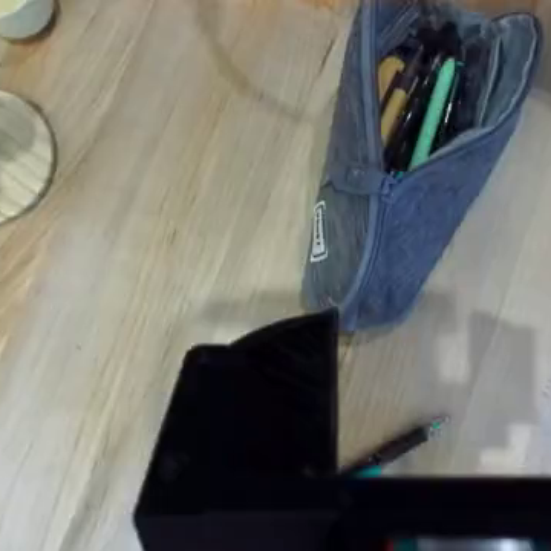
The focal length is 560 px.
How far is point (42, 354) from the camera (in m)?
0.392
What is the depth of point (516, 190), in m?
0.404
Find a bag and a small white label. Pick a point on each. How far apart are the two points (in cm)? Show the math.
Bag: pixel (386, 219), depth ≈ 32.1 cm
Small white label: pixel (319, 239), depth ≈ 35.6 cm
Offset across the image ≈ 4.1 cm
Depth offset = 35.6 − 32.1 = 3.5 cm
Distance = √(offset across the image² + depth offset²) = √(4.1² + 3.5²) = 5.4 cm
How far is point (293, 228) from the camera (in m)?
0.401
